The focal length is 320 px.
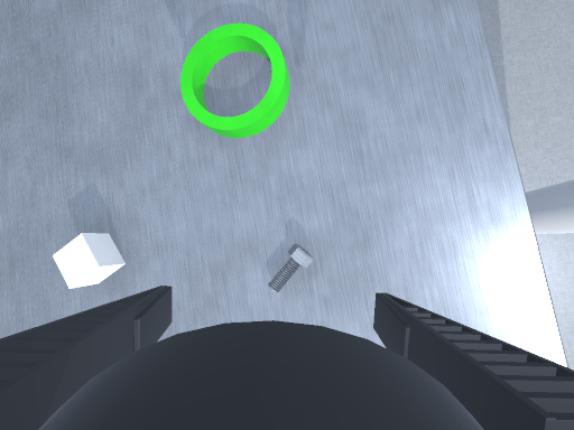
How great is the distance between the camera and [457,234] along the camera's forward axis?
0.262 metres

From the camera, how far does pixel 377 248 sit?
0.273m

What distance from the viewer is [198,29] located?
1.056ft

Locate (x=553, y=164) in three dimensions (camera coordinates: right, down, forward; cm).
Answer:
(67.2, -12.9, 80.1)

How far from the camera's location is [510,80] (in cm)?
83.4

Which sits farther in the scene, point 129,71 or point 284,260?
point 129,71

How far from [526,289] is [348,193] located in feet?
0.520

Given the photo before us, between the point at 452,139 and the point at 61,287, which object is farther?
the point at 61,287

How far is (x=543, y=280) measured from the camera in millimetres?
248

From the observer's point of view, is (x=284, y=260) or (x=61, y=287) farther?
(x=61, y=287)

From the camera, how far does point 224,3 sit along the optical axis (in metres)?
0.319

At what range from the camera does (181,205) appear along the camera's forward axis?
311mm

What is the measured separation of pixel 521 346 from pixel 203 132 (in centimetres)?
32.9

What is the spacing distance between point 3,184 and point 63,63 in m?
0.150

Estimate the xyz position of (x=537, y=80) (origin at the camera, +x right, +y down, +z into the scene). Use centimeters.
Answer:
(64.9, -35.0, 82.2)

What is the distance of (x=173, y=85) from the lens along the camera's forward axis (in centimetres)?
32.3

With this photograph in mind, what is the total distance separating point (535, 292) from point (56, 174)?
46.4 centimetres
